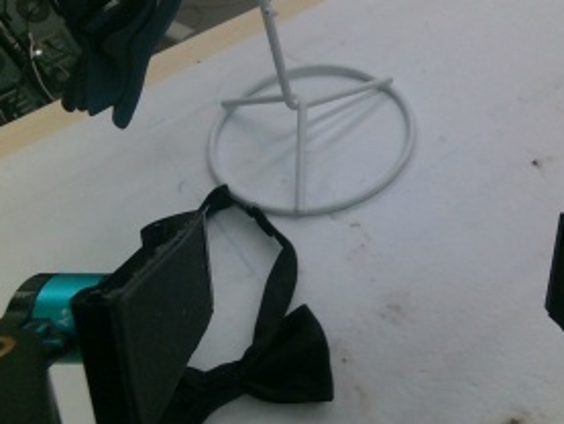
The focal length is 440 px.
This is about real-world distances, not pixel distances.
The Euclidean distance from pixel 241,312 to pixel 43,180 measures 0.18 m.
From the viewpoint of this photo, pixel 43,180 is 0.32 m away.
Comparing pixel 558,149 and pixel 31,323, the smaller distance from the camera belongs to pixel 31,323.
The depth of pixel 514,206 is 0.23 m.
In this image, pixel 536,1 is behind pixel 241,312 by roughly 0.11 m.
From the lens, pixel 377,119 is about 0.29 m away.
